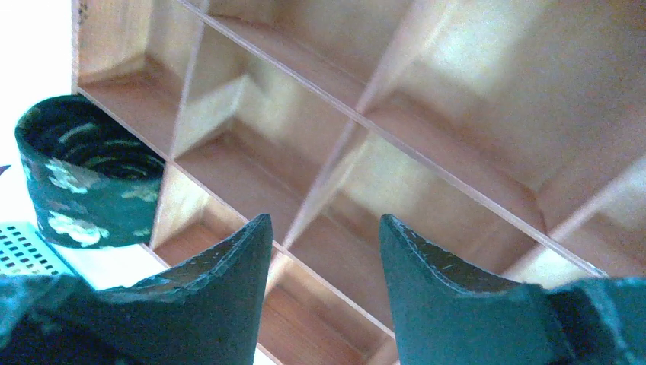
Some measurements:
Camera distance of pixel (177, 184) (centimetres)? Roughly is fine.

24 cm.

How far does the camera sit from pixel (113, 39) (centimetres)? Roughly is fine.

24 cm.

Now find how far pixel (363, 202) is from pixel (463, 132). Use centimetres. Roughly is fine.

7 cm.

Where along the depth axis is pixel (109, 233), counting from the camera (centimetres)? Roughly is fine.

24 cm.

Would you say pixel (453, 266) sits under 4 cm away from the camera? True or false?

False.

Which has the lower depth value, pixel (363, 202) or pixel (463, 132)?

Pixel (463, 132).

